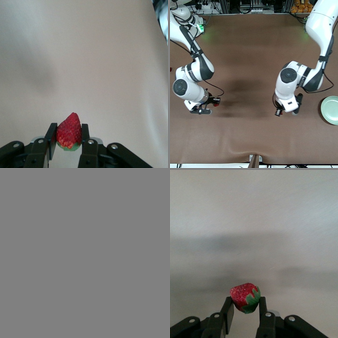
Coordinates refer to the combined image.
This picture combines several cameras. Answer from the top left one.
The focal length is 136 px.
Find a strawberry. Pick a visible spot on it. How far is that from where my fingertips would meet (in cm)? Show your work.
Where the fingertips would meet: pixel (69, 136), depth ≈ 16.4 cm
Strawberry: pixel (69, 134), depth ≈ 13.4 cm
Forward = object depth - fingertip depth = 13.4 - 16.4 = -3.0 cm
Right of the fingertips ≈ 0.2 cm
Down from the fingertips ≈ -1.4 cm
Straight-line distance = √(forward² + right² + down²) = √((-3.0)² + 0.2² + (-1.4)²) = 3.3 cm
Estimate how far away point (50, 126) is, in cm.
15.2
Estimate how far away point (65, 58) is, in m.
0.28
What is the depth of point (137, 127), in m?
0.32
